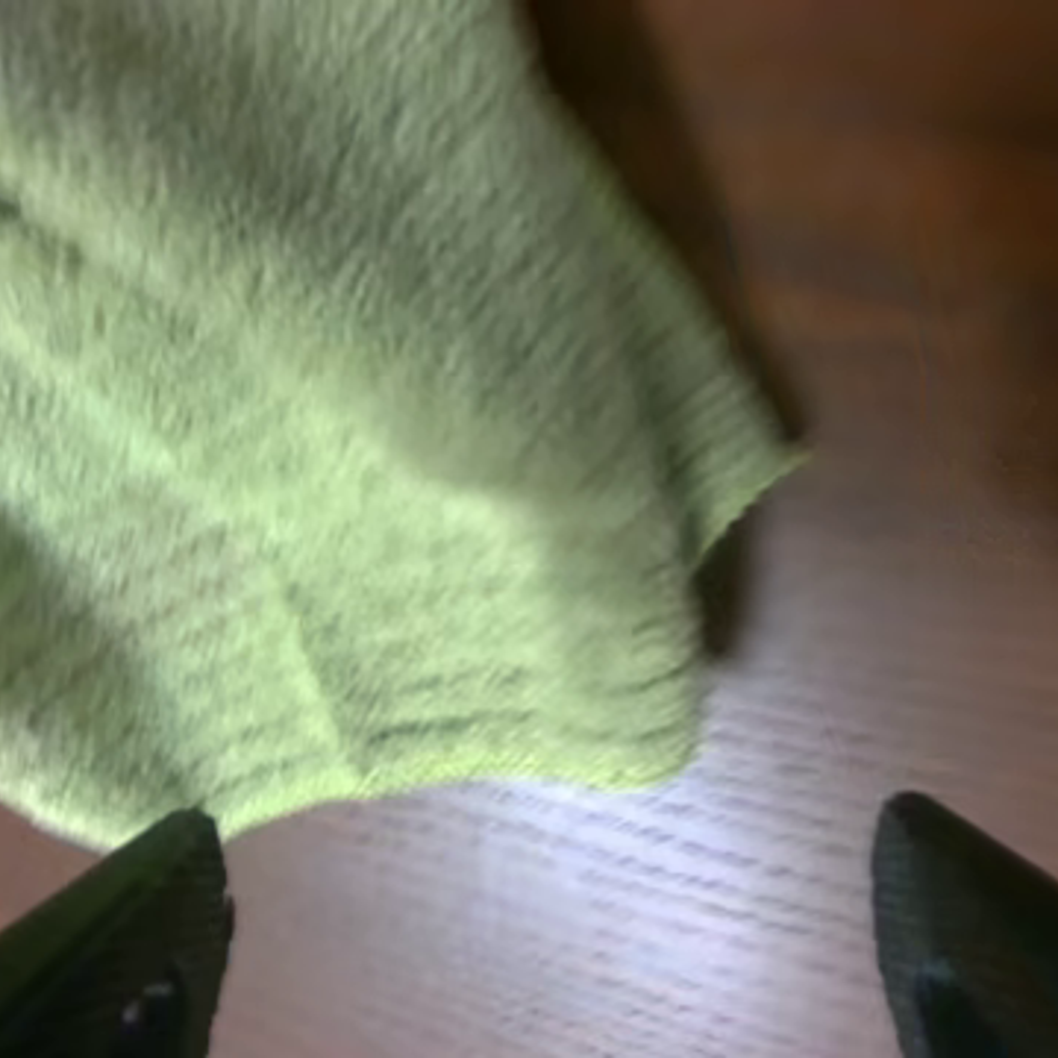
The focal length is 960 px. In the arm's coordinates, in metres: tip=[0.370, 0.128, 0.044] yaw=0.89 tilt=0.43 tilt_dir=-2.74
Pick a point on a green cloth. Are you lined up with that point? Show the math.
Green cloth: pixel (174, 395)
Spot straight below the gripper: (645, 707)
Error right in the image: about -0.065 m
Error up in the image: about 0.042 m
Image right, in the arm's axes = (cos(yaw), sin(yaw)) = (cos(0.89), sin(0.89)) = (0.629, 0.777)
Image up, in the arm's axes = (-sin(yaw), cos(yaw)) = (-0.777, 0.629)
Move = error right * image right + error up * image up = -0.065 * (0.629, 0.777) + 0.042 * (-0.777, 0.629) = (-0.074, -0.024) m
Target = tip + move = (0.370, 0.128) + (-0.074, -0.024) = (0.296, 0.104) m
Length of the move = sqrt((-0.074)^2 + (-0.024)^2) = 0.078 m
Lined up (within 0.02 m)? 0.078 >= 0.02, so no
